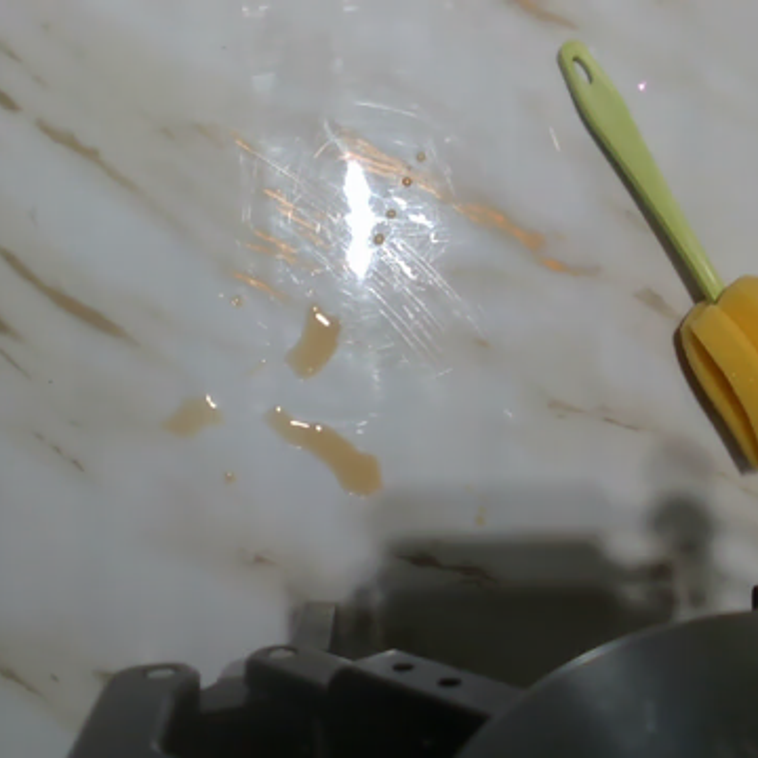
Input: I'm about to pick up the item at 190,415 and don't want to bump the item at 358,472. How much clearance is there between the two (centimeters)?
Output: 2 cm
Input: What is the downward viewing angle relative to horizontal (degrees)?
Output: 89 degrees
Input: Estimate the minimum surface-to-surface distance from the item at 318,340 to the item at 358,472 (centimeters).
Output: 2 cm
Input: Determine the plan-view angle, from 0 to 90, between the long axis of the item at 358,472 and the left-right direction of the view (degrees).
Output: 40 degrees
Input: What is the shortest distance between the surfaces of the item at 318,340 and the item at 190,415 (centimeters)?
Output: 4 cm
